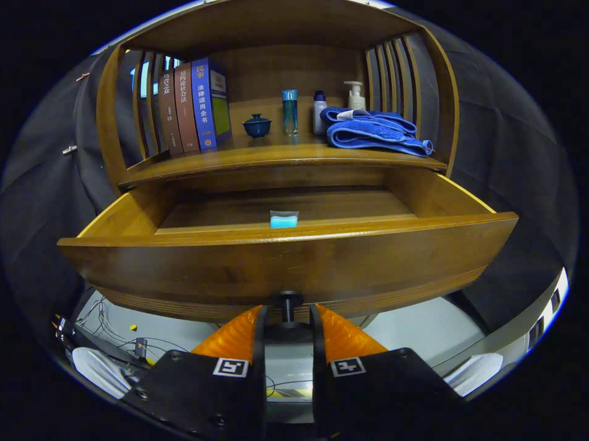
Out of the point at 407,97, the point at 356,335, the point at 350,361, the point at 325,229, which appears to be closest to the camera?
the point at 350,361

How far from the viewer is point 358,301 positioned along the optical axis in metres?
0.143

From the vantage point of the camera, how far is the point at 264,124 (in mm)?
411

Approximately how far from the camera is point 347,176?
16.60 inches

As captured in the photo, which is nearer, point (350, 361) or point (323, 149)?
point (350, 361)

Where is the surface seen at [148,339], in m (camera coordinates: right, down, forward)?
(-0.683, 0.625, 0.576)

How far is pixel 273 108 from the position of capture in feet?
1.562

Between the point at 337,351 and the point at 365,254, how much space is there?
6.9 cm

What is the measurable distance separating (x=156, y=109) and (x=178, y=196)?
0.821 ft

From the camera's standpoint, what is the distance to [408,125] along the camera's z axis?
0.899ft

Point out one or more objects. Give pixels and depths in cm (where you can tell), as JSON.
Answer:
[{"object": "white bottle", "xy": [318, 108]}, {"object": "folded blue towel", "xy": [375, 131], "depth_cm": 26.2}, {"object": "wooden drawer", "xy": [286, 263], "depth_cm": 11.8}, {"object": "dark blue lidded cup", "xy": [257, 125], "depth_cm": 40.4}, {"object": "blue bottle", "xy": [289, 111], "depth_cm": 41.1}, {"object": "countertop", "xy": [274, 156], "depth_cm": 26.0}]

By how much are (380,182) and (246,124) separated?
13.58 inches

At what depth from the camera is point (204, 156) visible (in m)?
0.307

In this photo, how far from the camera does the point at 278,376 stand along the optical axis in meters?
0.401

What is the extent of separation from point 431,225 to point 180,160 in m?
0.378

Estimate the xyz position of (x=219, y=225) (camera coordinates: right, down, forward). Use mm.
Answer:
(-125, 9, 321)

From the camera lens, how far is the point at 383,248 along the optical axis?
11.7 cm
